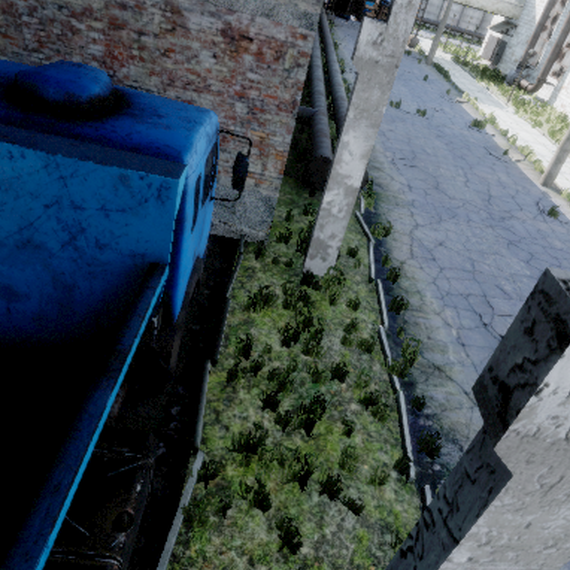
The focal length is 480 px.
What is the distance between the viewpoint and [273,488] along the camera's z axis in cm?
614

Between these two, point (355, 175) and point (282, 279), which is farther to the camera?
point (282, 279)

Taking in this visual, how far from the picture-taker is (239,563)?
5.41 metres

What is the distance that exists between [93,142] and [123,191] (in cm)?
77

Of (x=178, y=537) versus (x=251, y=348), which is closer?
(x=178, y=537)

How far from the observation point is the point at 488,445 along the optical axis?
2.15 metres

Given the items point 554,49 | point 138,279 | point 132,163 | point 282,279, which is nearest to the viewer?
point 132,163

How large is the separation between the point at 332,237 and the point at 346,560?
18.2 feet

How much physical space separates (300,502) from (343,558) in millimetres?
786

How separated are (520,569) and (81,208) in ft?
12.9

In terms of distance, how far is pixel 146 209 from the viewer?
411 centimetres

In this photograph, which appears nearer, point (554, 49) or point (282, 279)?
point (282, 279)

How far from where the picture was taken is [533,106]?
98.3 ft

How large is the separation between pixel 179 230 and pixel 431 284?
7.27m

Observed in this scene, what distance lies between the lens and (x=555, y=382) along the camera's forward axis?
5.28 feet

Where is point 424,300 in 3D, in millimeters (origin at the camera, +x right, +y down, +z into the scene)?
(2990, 309, 10042)

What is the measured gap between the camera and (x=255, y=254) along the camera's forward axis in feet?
32.9

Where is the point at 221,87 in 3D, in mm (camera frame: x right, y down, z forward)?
(-1132, -3588, 8483)

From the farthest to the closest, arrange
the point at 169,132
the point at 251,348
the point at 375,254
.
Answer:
the point at 375,254 > the point at 251,348 > the point at 169,132

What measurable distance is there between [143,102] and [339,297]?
5393 mm

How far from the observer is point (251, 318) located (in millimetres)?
8498

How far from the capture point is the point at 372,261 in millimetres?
10555

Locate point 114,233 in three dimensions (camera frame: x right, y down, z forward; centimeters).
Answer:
(-146, -46, 421)
